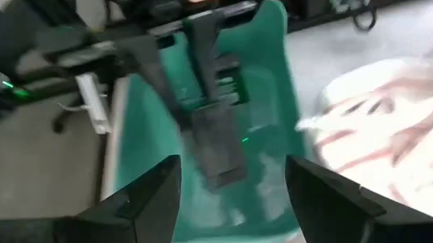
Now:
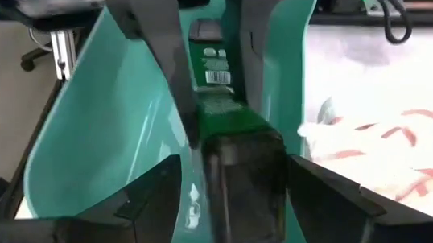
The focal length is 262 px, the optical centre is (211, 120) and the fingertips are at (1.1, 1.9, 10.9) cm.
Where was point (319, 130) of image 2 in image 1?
[316, 121]
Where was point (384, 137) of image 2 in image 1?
[368, 113]
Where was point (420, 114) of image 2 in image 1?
[393, 86]
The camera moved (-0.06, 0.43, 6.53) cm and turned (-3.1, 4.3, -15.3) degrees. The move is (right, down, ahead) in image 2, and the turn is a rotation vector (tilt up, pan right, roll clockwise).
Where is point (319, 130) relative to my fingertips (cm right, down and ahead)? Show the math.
Match in image 1: (316, 121)
Lens distortion: small
Without the rotation = (316, 121) rotated by (3.1, -4.3, 15.3) degrees = (292, 131)
Disparity in x = 292 - 319 = -27 px
Pixels from centre = 292 - 211 = 81 px
Depth = (focal length * move right - pixels from centre * move ahead) / disparity = (262 * (-0.06) - 81 * 6.53) / (-27) = (-15.72 - 528.93) / (-27) = -544.65 / (-27) = 20.2 cm
Right of the camera = (x - centre x) * depth / focal length = (319 - 211) * 20.2 / 262 = 8.3 cm
Down from the camera = (y - centre y) * depth / focal length = (130 - 120) * 20.2 / 262 = 0.8 cm
From the fingertips = (right, down, depth) - fingertips = (8.3, 0.8, 20.2) - (1.1, 1.9, 10.9) = (7.2, -1.1, 9.3) cm
Would the fingertips close on that exact spot? no
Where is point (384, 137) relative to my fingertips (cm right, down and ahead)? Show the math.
Match in image 1: (368, 113)
Lens distortion: small
Without the rotation = (368, 113) rotated by (3.1, -4.3, 15.3) degrees = (341, 137)
Disparity in x = 341 - 384 = -43 px
Pixels from centre = 341 - 211 = 130 px
Depth = (focal length * move right - pixels from centre * move ahead) / disparity = (262 * (-0.06) - 130 * 6.53) / (-43) = (-15.72 - 848.9) / (-43) = -864.62 / (-43) = 20.1 cm
Right of the camera: about 13.4 cm
Down from the camera: about 1.4 cm
From the fingertips = (right, down, depth) - fingertips = (13.4, 1.4, 20.1) - (1.1, 1.9, 10.9) = (12.3, -0.5, 9.2) cm
Would the fingertips close on that exact spot? no
